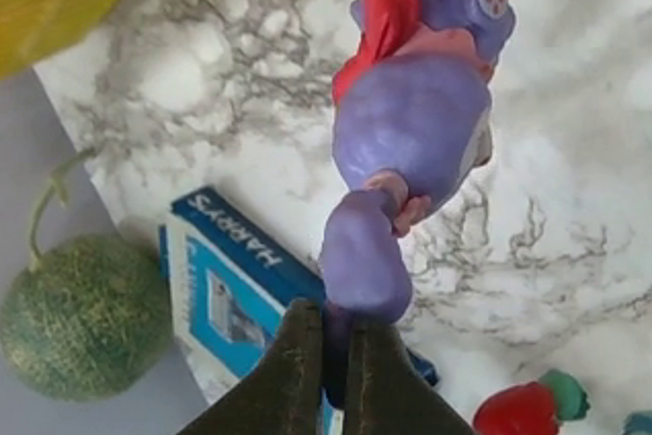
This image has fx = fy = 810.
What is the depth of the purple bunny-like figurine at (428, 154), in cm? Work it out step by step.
Physical size ≈ 2.9 cm
Opposite edges: (334, 136), (481, 165)
Apparent size = √((481 − 334)² + (165 − 136)²) = 150 px
Distance from the camera = focal length × physical size / apparent size = 810 × 2.9 / 150 = 15.7 cm
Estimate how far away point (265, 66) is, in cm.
40.9
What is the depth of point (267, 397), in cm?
9.8
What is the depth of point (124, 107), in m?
0.543
